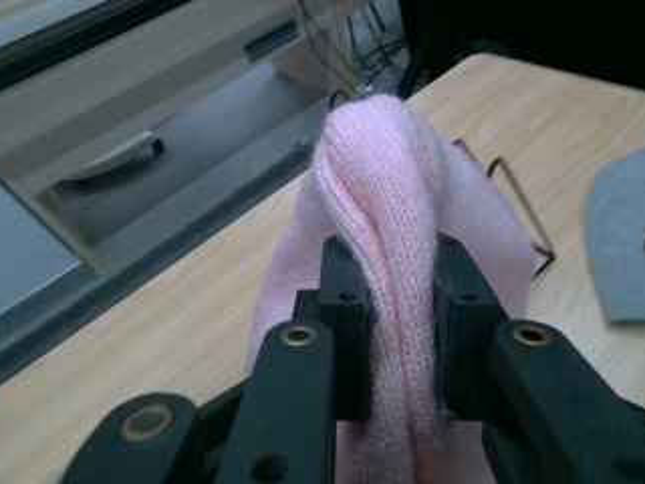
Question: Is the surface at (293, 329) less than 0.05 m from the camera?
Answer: No.

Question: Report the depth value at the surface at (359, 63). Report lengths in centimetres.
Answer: 197.6 cm.

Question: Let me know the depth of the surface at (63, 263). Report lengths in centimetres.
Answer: 138.0 cm.

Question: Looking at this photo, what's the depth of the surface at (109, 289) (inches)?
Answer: 54.8 in.

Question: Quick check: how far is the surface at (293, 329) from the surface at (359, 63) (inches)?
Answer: 82.0 in.

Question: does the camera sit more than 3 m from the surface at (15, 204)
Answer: No.

